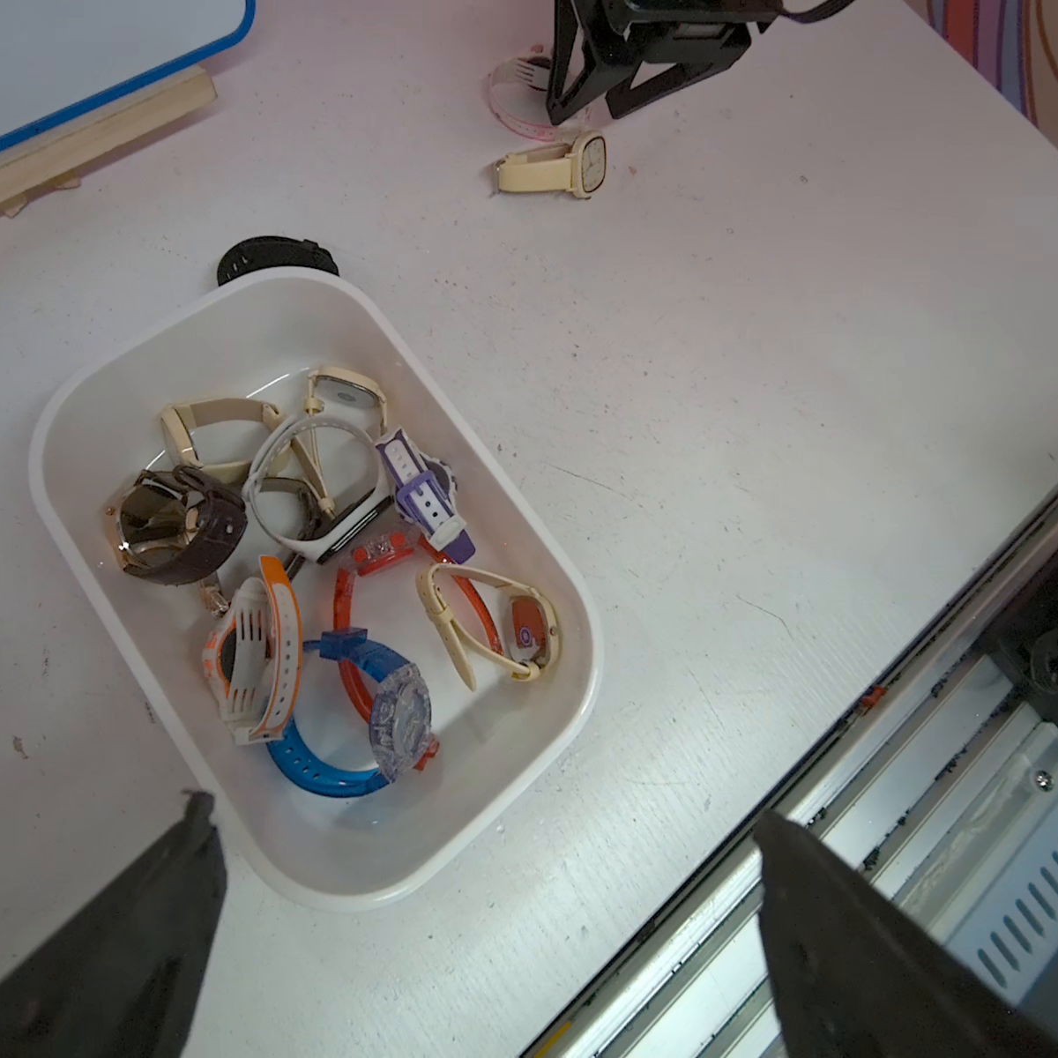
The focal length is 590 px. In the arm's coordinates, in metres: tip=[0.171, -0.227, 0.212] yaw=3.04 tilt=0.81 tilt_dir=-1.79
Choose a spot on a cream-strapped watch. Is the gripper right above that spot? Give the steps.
Cream-strapped watch: pixel (569, 167)
Spot straight below the gripper: (433, 780)
Gap right in the picture ≈ 0.078 m
Gap up in the picture ≈ 0.333 m
Picture right, in the arm's axes = (cos(yaw), sin(yaw)) = (cos(3.04), sin(3.04)) = (-0.995, 0.101)
Picture up, in the arm's axes = (-sin(yaw), cos(yaw)) = (-0.101, -0.995)
Move = gap right · picture right + gap up · picture up = 0.078 · (-0.995, 0.101) + 0.333 · (-0.101, -0.995) = (-0.111, -0.323) m
Target = tip + move = (0.171, -0.227) + (-0.111, -0.323) = (0.060, -0.550) m
Length of the move = √((-0.111)² + (-0.323)²) = 0.342 m
Lined up (within 0.02 m)? 0.342 ≥ 0.02, so no
